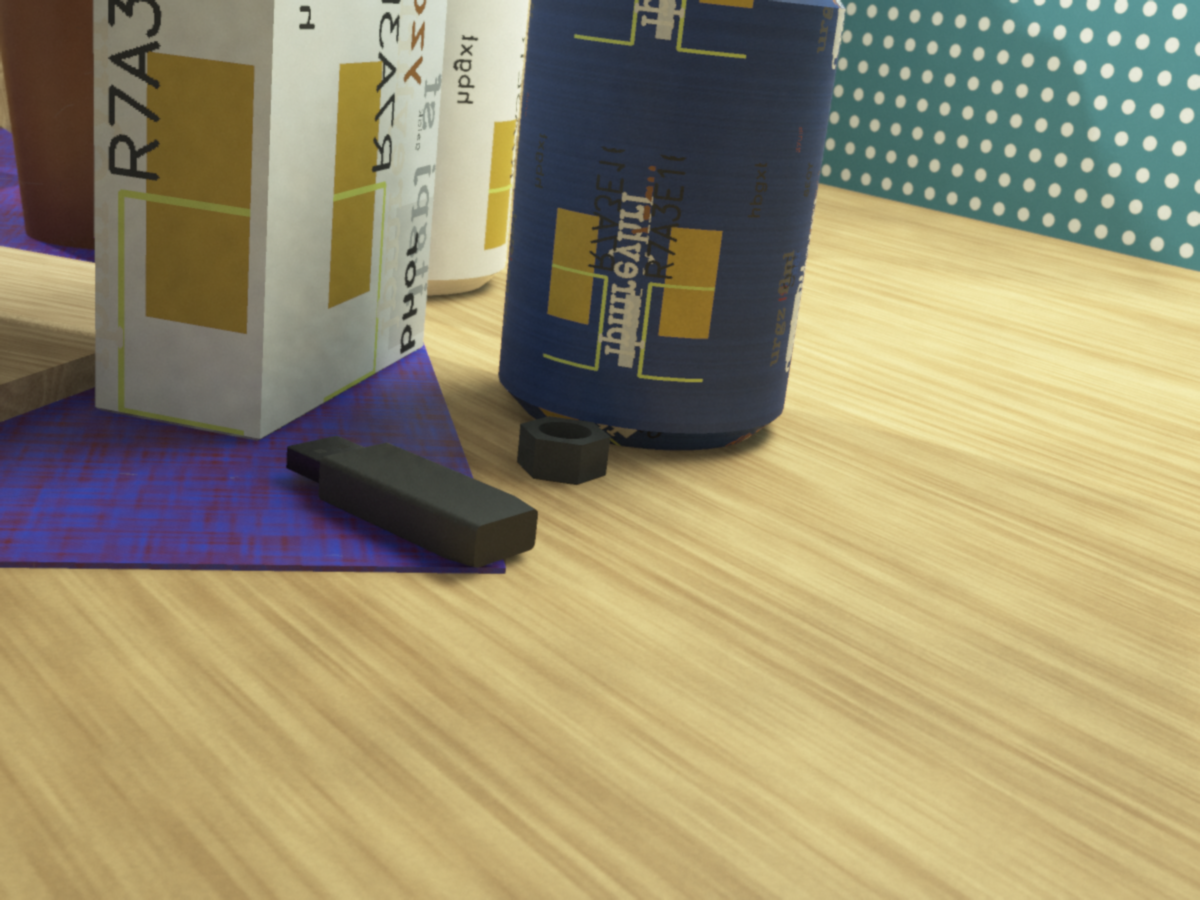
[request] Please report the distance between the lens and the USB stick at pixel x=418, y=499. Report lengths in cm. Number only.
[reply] 23.8
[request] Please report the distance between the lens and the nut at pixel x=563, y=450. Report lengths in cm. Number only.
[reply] 27.9
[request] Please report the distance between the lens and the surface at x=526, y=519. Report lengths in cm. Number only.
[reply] 23.9
